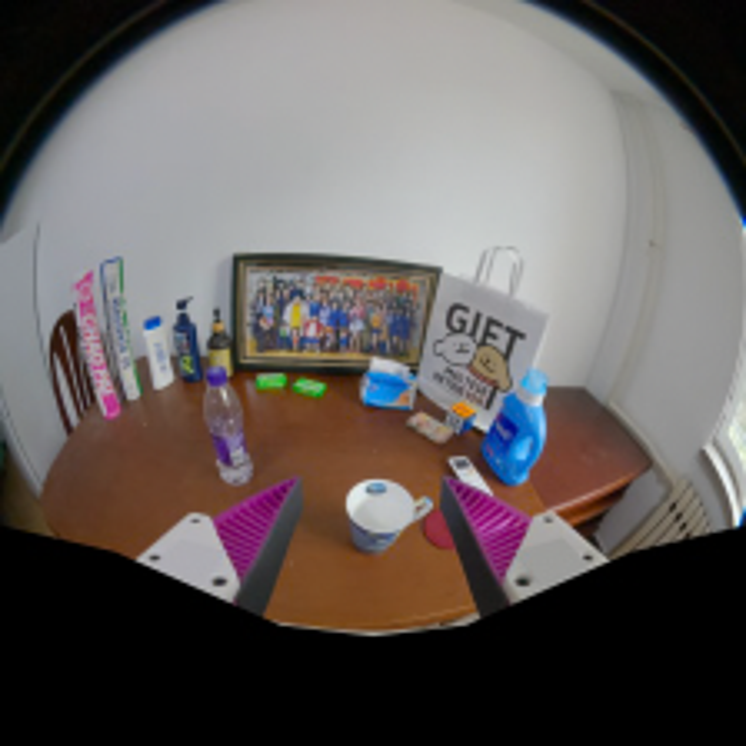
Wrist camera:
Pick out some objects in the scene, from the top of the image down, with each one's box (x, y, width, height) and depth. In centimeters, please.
1. white gift bag: [416, 246, 134, 184], 66.0 cm
2. framed group photo: [233, 253, 210, 120], 79.4 cm
3. dark blue pump bottle: [173, 296, 30, 87], 65.2 cm
4. white shampoo bottle: [143, 316, 30, 74], 65.6 cm
5. purple plastic bottle: [203, 366, 50, 120], 40.3 cm
6. blue detergent bottle: [483, 370, 63, 116], 53.4 cm
7. blue tissue pack: [360, 370, 56, 40], 76.0 cm
8. green small box: [256, 373, 30, 17], 75.7 cm
9. green small box: [293, 380, 33, 16], 75.9 cm
10. white remote control: [450, 456, 43, 37], 57.8 cm
11. white mug: [346, 480, 87, 73], 39.3 cm
12. red coaster: [423, 510, 33, 40], 45.0 cm

